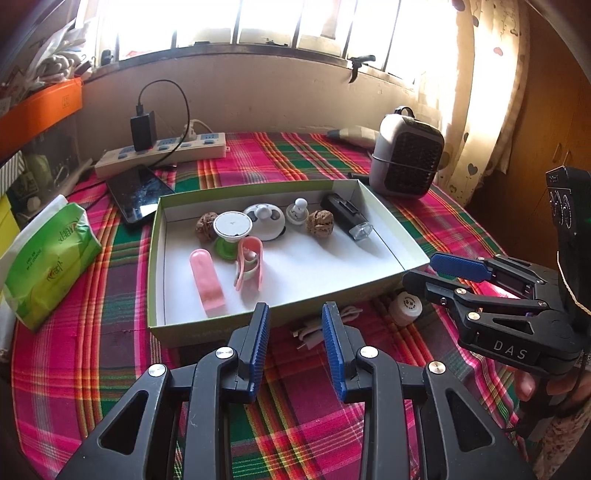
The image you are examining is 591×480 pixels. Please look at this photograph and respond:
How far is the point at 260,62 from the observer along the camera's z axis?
1.240ft

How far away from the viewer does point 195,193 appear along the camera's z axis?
0.700 ft

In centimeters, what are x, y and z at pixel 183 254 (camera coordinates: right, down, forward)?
(-10.6, 0.4, 19.7)

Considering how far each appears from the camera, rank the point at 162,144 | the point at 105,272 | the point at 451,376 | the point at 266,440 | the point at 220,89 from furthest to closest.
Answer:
the point at 220,89 → the point at 162,144 → the point at 105,272 → the point at 266,440 → the point at 451,376

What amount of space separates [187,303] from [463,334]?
19.0 cm

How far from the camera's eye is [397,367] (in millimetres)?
68

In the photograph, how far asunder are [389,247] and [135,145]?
43.0cm

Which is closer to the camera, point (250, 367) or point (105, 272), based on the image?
point (250, 367)

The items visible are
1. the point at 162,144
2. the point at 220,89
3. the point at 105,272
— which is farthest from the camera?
the point at 220,89

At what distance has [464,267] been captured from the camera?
0.154m

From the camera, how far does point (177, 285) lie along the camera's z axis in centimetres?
17.4

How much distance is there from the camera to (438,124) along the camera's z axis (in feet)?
1.416

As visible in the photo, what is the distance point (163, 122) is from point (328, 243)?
0.467 metres

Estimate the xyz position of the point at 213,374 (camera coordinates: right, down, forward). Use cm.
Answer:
(-2.8, 4.1, 6.5)

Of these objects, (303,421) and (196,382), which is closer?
(196,382)

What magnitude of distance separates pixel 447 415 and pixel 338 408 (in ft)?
0.351

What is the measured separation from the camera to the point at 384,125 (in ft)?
0.890

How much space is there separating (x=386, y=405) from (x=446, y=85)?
611 mm

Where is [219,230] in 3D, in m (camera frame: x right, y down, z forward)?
(-0.063, -0.018, 0.183)

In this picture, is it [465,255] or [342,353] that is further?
[465,255]

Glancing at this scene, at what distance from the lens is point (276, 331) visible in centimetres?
16.4

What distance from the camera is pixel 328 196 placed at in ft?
0.867
